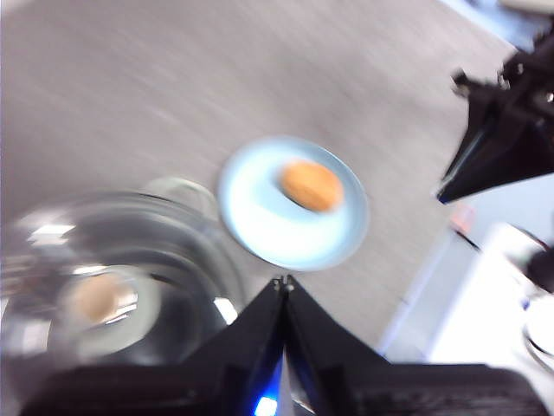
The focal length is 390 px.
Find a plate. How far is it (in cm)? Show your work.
Position in the image: (260, 217)
Endpoints: (224, 165), (361, 241)
Apparent size = √((361 − 224)² + (241 − 165)²) = 157 px
Actual size ≈ 22.0 cm
Depth = focal length × actual size ÷ apparent size = 390 × 22.0 ÷ 157 = 54.6 cm
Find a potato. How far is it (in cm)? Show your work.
Position in the image: (312, 185)
Endpoints: (282, 170), (342, 201)
Apparent size = √((342 − 282)² + (201 − 170)²) = 68 px
Actual size ≈ 9.5 cm
Depth = focal length × actual size ÷ apparent size = 390 × 9.5 ÷ 68 = 54.5 cm
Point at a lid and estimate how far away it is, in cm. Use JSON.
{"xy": [113, 287], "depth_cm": 30.6}
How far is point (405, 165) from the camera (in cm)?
60.8
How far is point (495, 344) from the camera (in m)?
0.51
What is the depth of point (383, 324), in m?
0.50
